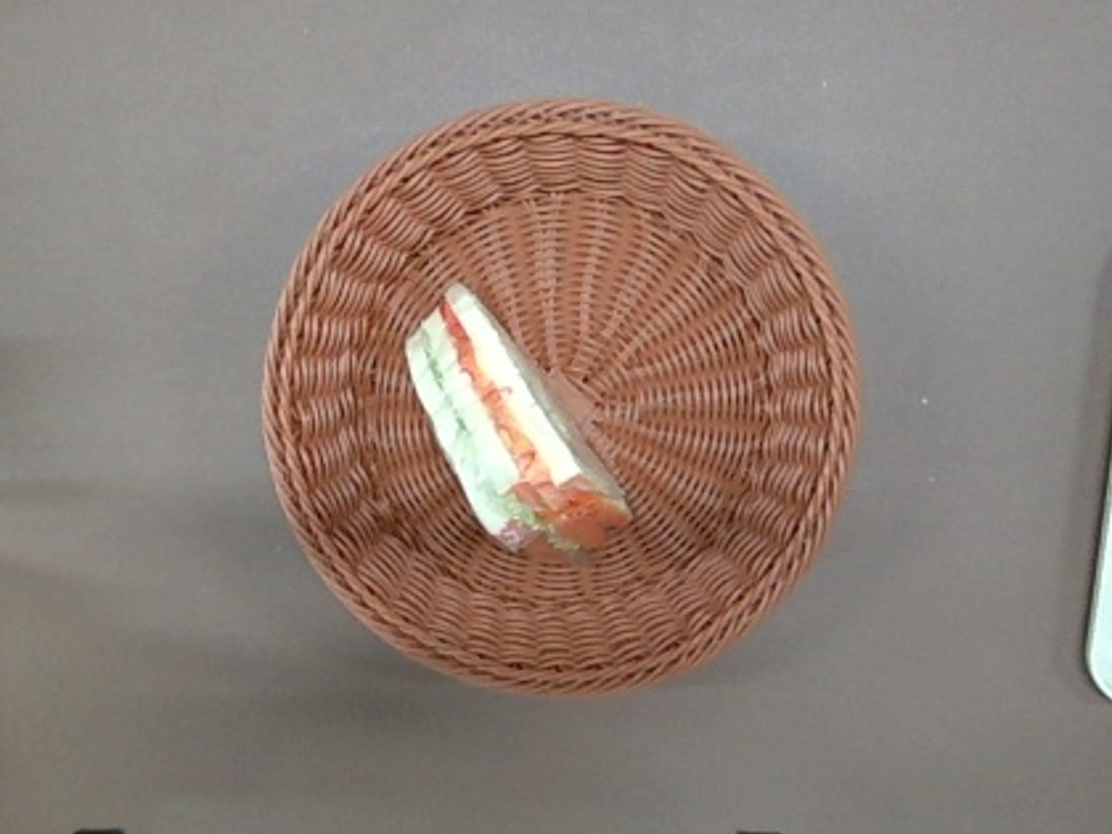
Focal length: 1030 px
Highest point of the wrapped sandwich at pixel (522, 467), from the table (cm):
13.4
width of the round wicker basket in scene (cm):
28.8
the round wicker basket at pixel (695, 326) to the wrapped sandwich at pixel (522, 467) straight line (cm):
15.1
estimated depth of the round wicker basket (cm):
53.4
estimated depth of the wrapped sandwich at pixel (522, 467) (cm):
44.2
